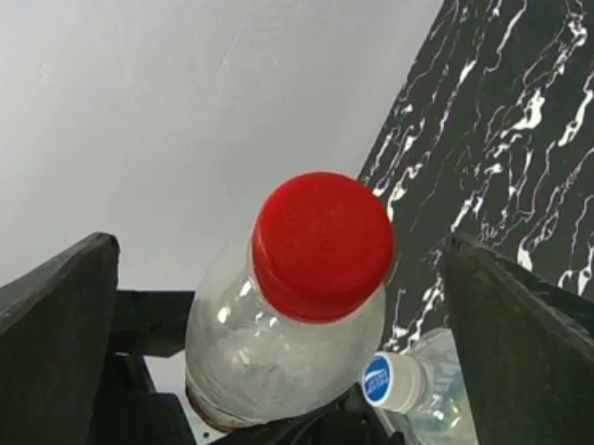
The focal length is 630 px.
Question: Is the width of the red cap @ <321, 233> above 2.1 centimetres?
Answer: yes

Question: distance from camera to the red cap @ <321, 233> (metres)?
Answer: around 0.136 metres

